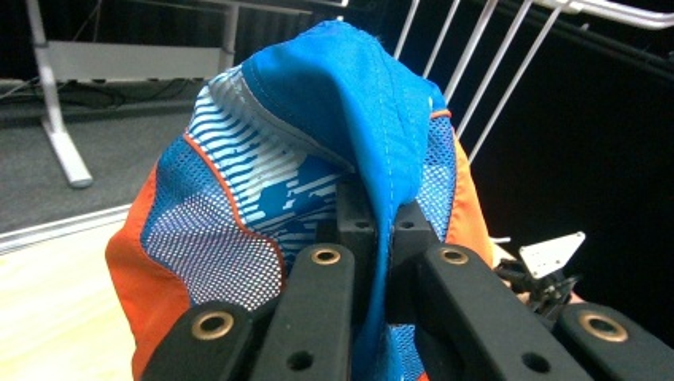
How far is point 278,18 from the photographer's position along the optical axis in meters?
2.171

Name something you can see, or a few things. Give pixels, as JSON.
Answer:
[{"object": "cap", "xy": [318, 143]}]

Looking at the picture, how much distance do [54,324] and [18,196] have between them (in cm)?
121.0

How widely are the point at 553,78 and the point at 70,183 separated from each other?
5.751 ft

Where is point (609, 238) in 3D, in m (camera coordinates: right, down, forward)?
(0.867, 0.153, 1.089)

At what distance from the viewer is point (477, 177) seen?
1347 millimetres

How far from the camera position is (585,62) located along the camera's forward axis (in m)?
1.042

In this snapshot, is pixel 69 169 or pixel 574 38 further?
pixel 69 169

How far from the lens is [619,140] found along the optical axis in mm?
1028

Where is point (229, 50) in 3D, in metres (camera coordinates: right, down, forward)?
(-0.534, -0.701, 1.708)

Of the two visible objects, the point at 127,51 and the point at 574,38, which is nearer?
the point at 574,38

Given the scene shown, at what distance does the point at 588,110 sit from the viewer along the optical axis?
1.062 m

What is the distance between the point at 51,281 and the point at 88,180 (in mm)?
1154

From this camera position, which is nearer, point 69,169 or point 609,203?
point 609,203

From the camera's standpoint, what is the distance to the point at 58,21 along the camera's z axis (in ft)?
4.980

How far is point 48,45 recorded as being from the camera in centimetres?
127.3

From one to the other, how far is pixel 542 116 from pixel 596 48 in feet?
0.770

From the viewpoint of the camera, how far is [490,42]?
1.182 meters
